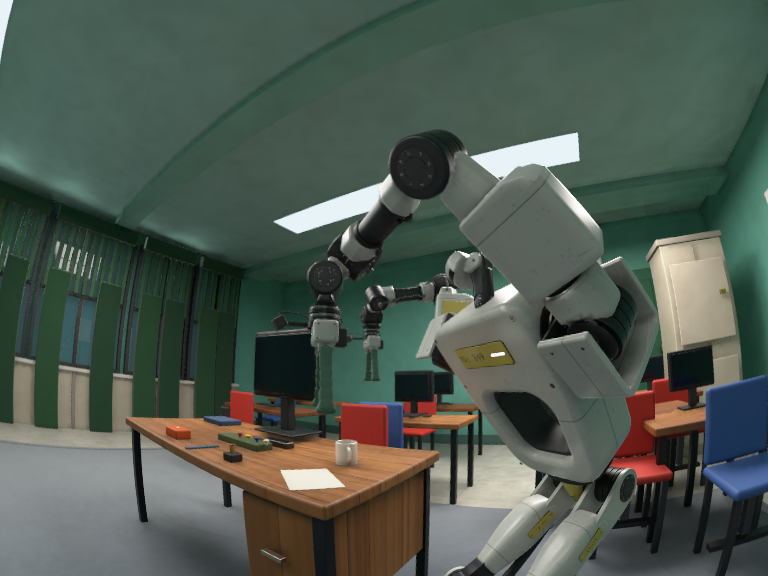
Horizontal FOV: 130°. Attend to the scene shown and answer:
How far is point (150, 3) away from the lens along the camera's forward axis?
1.261 metres

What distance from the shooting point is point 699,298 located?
7.854 ft

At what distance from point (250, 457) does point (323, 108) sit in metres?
2.603

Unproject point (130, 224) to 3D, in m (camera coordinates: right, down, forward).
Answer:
(-3.895, -0.976, 4.104)

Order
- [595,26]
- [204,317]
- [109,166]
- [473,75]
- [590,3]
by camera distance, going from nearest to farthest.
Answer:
[590,3]
[595,26]
[473,75]
[109,166]
[204,317]

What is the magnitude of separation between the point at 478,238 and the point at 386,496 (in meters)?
1.078

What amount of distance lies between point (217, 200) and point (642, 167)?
5.307 meters

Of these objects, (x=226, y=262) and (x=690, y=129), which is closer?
(x=690, y=129)

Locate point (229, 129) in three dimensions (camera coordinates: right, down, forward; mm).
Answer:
(-1376, -1412, 2562)

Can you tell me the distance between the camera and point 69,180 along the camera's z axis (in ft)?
9.495

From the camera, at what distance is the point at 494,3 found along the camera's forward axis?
1456 mm

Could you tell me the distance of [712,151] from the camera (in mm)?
2364

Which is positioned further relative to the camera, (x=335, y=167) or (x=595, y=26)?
(x=335, y=167)

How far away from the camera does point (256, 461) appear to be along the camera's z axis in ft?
3.854

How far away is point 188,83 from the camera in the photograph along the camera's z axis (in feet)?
6.749

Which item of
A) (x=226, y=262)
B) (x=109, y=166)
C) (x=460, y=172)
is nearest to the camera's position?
(x=460, y=172)

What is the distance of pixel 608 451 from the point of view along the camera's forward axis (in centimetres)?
55.2

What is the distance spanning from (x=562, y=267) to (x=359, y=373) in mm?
5948

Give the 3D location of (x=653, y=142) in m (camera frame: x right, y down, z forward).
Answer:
(2.859, -1.544, 2.539)

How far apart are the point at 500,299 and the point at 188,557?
201.6 centimetres

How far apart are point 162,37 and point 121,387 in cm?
472.3

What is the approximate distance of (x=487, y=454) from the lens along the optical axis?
401.8 cm

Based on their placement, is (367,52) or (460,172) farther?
(367,52)
